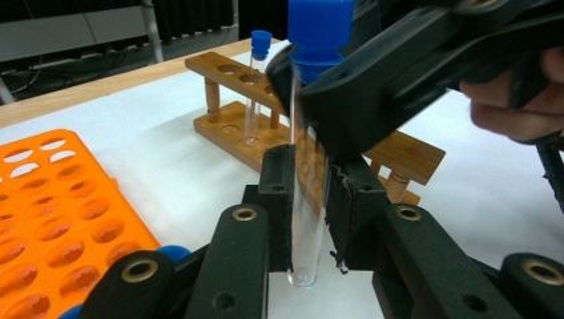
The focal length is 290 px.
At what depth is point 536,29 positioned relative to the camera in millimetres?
63

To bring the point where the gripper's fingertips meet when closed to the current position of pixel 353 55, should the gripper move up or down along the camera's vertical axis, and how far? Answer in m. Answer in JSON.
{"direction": "up", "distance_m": 0.033}

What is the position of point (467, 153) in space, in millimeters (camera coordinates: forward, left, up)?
(341, -220, 8)

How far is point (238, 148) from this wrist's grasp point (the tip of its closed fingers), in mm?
189

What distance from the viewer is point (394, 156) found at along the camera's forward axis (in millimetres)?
186

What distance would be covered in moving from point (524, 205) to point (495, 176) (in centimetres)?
4.2

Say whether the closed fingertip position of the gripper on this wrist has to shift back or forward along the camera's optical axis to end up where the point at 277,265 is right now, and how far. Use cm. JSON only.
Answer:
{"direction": "back", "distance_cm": 3.0}

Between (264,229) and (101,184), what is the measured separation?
0.18 meters

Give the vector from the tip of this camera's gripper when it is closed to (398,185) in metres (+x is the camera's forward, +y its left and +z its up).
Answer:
(0.089, -0.072, -0.010)

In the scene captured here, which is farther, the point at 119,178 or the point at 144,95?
the point at 144,95

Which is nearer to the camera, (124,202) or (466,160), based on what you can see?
(124,202)

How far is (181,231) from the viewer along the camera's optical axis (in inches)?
9.08

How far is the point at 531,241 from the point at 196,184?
0.994ft

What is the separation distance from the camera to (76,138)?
0.24 m

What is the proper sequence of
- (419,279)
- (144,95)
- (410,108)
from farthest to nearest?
(144,95)
(410,108)
(419,279)

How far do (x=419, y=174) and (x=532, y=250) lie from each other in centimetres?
15.8

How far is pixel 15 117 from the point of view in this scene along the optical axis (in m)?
0.36

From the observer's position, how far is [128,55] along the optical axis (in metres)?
2.02

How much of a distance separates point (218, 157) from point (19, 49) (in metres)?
1.58

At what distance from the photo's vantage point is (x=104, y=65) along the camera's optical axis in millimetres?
1872

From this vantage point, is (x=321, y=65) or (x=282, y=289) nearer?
(x=321, y=65)

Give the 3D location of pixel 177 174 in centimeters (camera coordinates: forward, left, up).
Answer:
(27.9, 10.1, -1.4)

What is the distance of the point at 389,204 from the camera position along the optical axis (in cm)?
7.7

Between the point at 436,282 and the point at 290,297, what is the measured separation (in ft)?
0.54

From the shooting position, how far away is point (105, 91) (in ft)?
1.41

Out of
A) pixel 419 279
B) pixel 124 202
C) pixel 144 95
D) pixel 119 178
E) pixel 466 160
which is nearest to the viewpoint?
pixel 419 279

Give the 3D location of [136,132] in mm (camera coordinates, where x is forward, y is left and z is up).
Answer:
(326, 165, 32)
